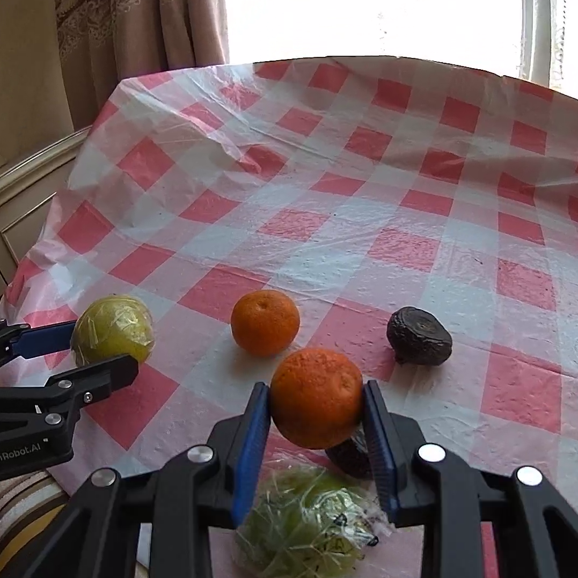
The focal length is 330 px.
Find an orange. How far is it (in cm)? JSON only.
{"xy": [317, 387], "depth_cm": 10.9}
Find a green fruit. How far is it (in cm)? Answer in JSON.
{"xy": [114, 324], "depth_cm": 15.9}
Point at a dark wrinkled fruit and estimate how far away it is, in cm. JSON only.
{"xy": [418, 338], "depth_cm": 17.3}
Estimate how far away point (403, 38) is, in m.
0.436
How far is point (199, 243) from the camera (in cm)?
30.7
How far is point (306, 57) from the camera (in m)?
0.465
